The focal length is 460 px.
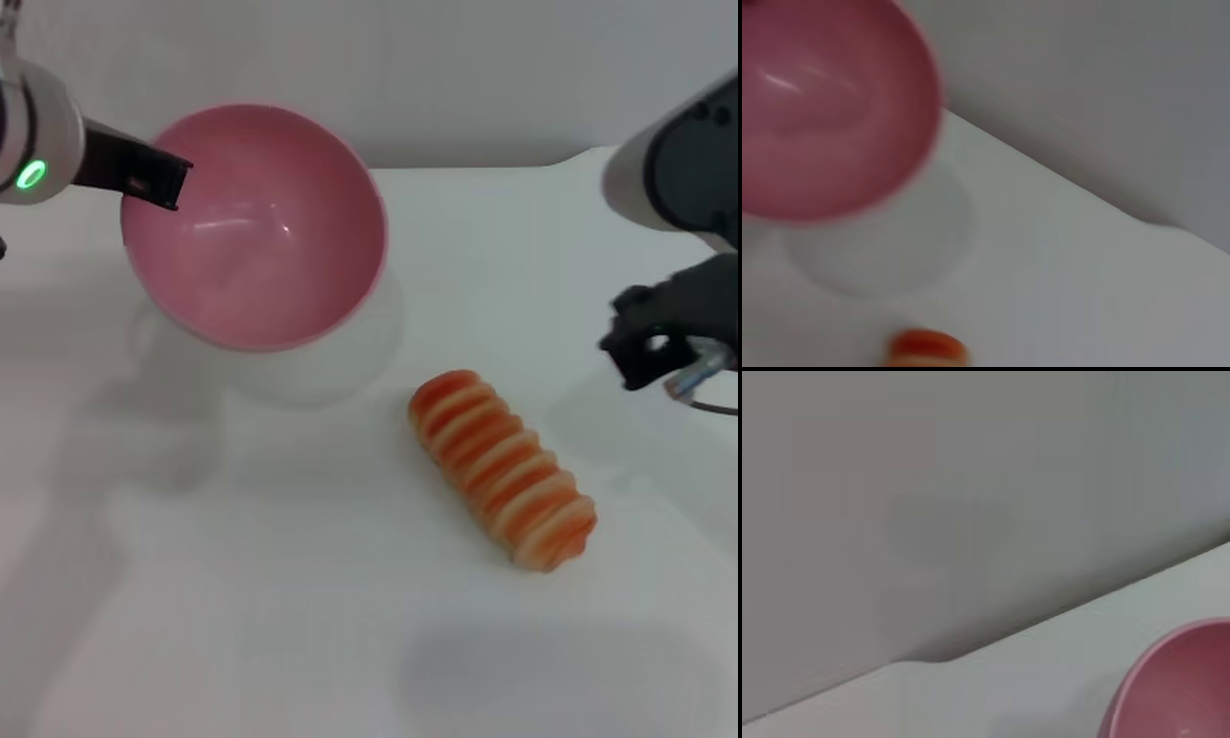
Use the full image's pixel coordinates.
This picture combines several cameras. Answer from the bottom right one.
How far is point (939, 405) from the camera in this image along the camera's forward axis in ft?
0.929

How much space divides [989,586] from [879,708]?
0.477 ft

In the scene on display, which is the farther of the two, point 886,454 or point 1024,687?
point 1024,687

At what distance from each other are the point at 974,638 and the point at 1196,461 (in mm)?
261

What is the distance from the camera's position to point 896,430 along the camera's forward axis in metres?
0.284

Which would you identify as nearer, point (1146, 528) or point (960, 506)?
point (960, 506)

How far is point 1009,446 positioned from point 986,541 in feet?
0.282

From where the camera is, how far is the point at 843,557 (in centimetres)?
33.3

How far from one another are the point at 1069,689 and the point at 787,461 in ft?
0.921

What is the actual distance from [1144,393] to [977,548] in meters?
0.170

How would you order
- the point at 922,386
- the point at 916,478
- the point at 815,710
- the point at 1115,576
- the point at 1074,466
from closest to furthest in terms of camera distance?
1. the point at 922,386
2. the point at 916,478
3. the point at 1074,466
4. the point at 815,710
5. the point at 1115,576

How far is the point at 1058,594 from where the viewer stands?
1.540 feet

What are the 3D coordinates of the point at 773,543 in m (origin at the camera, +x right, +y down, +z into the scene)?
(-0.134, -0.008, 0.303)

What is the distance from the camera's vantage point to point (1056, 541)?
0.414 meters

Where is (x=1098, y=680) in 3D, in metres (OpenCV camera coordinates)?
(0.100, 0.105, 0.398)

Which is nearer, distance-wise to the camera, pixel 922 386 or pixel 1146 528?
pixel 922 386

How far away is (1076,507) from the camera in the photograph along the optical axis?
0.395 metres

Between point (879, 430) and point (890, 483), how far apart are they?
39mm

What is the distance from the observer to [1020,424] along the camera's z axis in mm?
316

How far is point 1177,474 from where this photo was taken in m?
0.415

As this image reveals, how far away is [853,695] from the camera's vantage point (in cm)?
42.6

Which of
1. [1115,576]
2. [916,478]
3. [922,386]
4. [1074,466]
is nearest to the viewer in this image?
[922,386]

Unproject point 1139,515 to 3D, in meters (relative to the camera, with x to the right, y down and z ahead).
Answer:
(0.147, -0.038, 0.434)
